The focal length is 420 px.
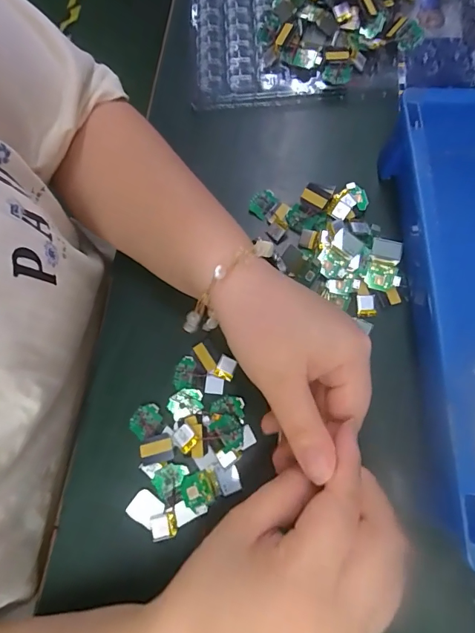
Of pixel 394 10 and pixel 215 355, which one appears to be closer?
pixel 215 355

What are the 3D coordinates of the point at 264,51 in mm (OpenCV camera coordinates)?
(26, -253, 373)

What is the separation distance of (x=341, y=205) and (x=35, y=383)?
247 mm

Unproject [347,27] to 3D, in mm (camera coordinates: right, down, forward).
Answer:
(104, -273, 365)

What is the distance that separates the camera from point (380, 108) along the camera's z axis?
362 millimetres

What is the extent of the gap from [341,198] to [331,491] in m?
0.221

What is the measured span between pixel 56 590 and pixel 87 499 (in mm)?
58

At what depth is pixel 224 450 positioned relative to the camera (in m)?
0.298

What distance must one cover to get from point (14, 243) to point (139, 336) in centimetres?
13.0

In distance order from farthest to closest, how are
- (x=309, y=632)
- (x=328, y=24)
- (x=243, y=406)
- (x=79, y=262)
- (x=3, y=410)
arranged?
(x=328, y=24) → (x=243, y=406) → (x=79, y=262) → (x=3, y=410) → (x=309, y=632)

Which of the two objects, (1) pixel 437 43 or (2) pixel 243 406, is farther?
(1) pixel 437 43

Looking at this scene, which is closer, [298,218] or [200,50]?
[298,218]

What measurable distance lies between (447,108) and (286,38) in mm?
177

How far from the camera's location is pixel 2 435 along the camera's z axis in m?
0.215

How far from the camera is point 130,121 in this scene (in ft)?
0.991

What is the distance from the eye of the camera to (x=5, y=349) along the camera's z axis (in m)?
0.205

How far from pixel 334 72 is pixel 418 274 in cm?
20.2

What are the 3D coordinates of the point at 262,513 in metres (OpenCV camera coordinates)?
(0.012, 0.093, 0.209)

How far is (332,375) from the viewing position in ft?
0.737

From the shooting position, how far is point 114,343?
32.4 cm

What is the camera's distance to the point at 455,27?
37.9 cm

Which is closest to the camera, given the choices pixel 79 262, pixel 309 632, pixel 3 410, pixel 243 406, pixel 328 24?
pixel 309 632

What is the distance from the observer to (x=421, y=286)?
0.307 meters
